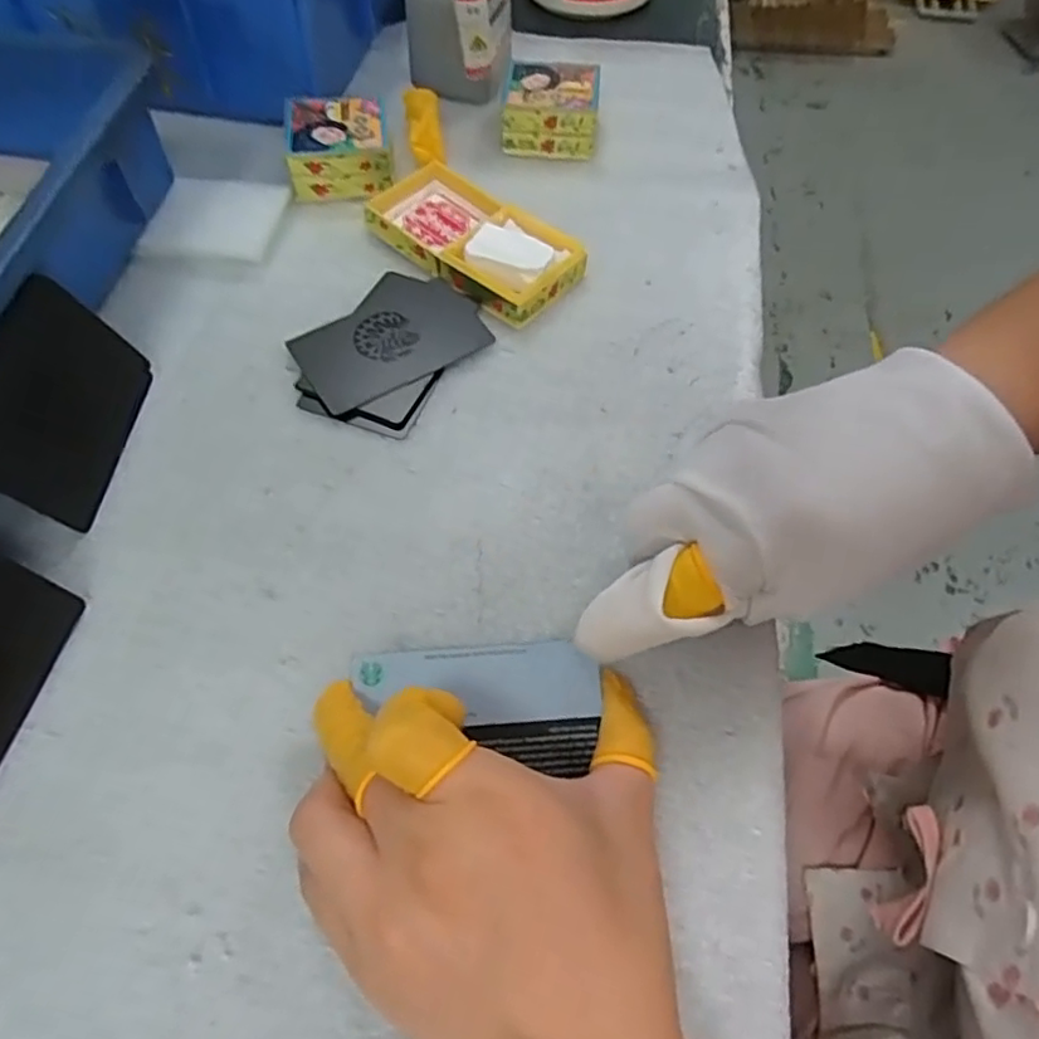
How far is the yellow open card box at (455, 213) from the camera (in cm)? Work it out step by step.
Opposite edges: (382, 191), (564, 294)
Actual size ≈ 10.6 cm
Apparent size = sqrt((564 - 382)^2 + (294 - 191)^2) = 209 px
Focal length ≈ 720 px
Depth = focal length * actual size / apparent size = 720 * 10.6 / 209 = 36.5 cm
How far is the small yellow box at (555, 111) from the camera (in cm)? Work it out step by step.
Opposite edges: (550, 63), (550, 160)
Actual size ≈ 5.7 cm
Apparent size = 160 - 63 = 97 px
Depth = focal length * actual size / apparent size = 720 * 5.7 / 97 = 42.3 cm
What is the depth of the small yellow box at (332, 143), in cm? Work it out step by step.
Opposite edges: (285, 154), (391, 153)
Actual size ≈ 5.9 cm
Apparent size = sqrt((391 - 285)^2 + (154 - 153)^2) = 106 px
Depth = focal length * actual size / apparent size = 720 * 5.9 / 106 = 40.1 cm
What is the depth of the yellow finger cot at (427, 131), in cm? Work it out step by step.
Opposite edges: (417, 87), (426, 165)
Actual size ≈ 4.6 cm
Apparent size = sqrt((426 - 417)^2 + (165 - 87)^2) = 79 px
Depth = focal length * actual size / apparent size = 720 * 4.6 / 79 = 41.9 cm
